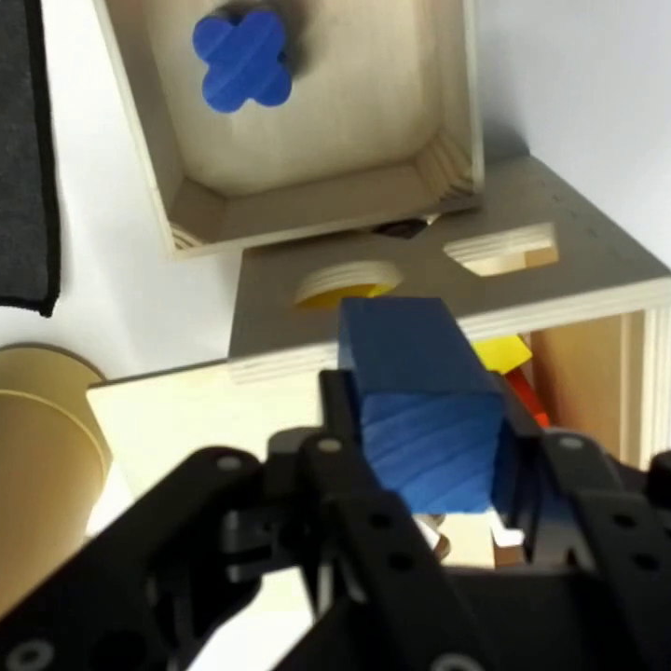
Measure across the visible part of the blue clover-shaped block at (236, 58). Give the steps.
Actual size ≈ 3.3 cm
Edges: (204, 64), (288, 51)
Size in pixels = √((288 - 204)² + (64 - 51)²) = 85 px
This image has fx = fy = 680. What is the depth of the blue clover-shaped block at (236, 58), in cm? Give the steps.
Distance from the camera = focal length · actual size / size in pixels = 680 · 3.3 / 85 = 26.4 cm
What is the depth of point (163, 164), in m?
0.291
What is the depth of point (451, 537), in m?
0.265
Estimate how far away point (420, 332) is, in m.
0.170
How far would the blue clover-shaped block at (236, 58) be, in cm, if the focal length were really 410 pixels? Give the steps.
Distance from the camera = focal length · actual size / size in pixels = 410 · 3.3 / 85 = 15.9 cm
